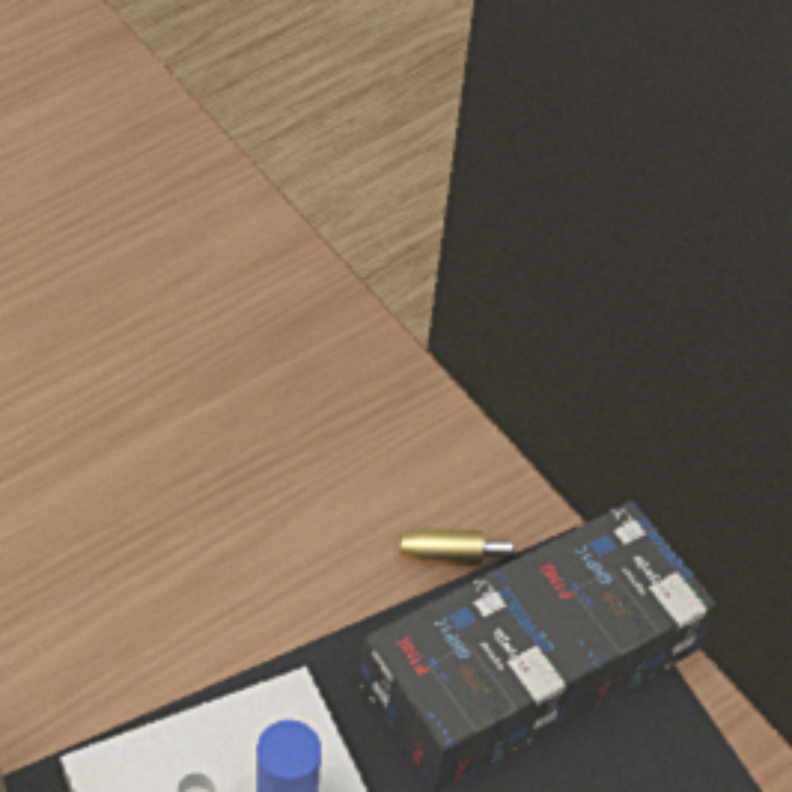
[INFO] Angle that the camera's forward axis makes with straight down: 36 deg
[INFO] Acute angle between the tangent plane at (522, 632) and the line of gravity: 90 deg
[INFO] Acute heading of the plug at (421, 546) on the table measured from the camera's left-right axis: 0 deg
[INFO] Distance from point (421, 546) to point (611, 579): 3 in
